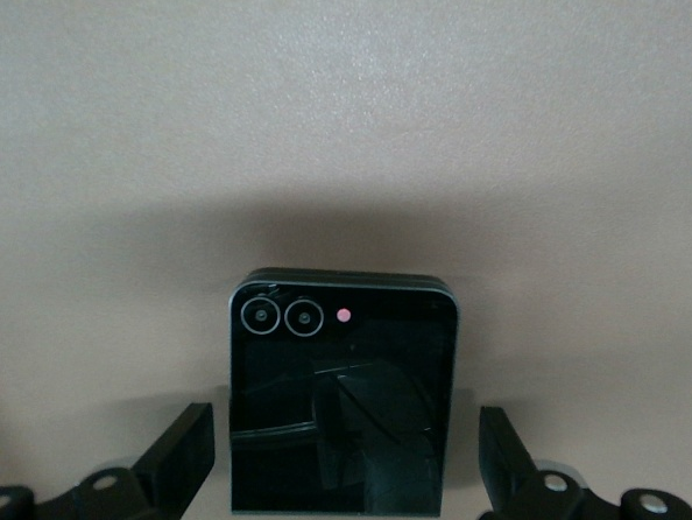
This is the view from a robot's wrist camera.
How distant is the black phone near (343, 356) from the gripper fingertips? Close to 0.038 m.
